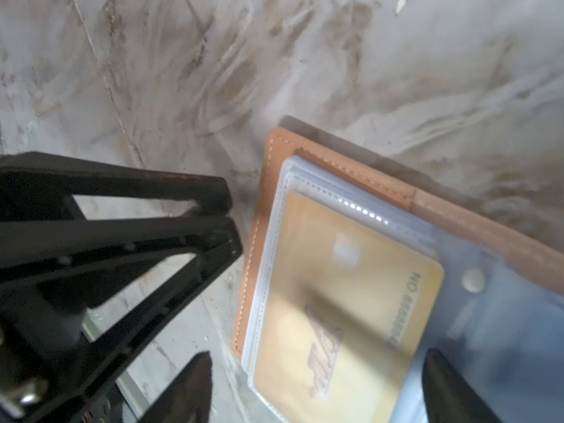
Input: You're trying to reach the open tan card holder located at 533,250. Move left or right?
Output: Going by the photo, right.
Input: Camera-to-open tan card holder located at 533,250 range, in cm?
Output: It's roughly 7.8 cm from the lens.
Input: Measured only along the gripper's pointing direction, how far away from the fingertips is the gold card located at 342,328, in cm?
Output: About 1.1 cm.
